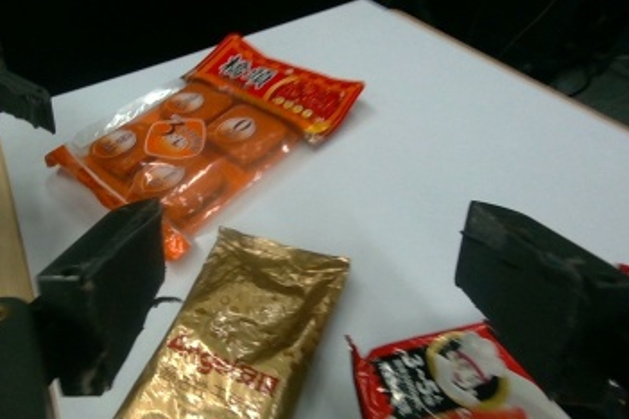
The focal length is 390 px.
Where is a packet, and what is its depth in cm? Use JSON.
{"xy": [228, 364], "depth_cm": 20.6}
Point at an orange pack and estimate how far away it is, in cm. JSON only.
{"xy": [192, 142], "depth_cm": 33.7}
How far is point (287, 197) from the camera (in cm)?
31.9
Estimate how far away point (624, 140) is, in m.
0.346
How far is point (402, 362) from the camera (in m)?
0.197
